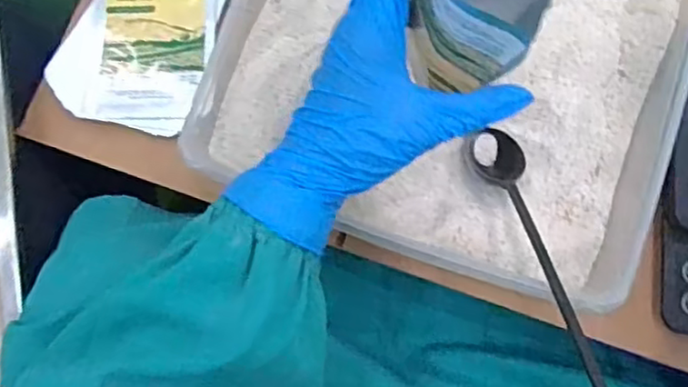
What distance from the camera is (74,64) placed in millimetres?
483

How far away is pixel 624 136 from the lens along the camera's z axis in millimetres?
446

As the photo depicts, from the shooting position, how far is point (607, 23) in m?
0.451

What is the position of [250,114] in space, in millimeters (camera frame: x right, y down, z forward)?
(-59, -52, 428)

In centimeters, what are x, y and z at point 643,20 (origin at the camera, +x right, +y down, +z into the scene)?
(20.8, -12.0, 44.2)

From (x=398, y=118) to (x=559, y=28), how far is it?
0.199m

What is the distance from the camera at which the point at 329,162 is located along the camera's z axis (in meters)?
0.331

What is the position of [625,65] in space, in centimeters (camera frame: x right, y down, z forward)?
(19.6, -8.9, 44.7)

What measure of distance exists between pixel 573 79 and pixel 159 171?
30.8 cm

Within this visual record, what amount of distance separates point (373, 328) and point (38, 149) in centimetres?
27.6

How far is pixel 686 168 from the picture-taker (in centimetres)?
42.8

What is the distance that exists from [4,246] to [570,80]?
0.386 meters

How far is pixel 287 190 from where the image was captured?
329 millimetres

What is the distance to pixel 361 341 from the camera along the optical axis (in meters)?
0.487

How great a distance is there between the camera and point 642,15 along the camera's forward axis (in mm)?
442

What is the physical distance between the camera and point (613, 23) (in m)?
0.451

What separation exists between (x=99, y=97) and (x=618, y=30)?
370 millimetres

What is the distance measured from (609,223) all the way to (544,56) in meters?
0.121
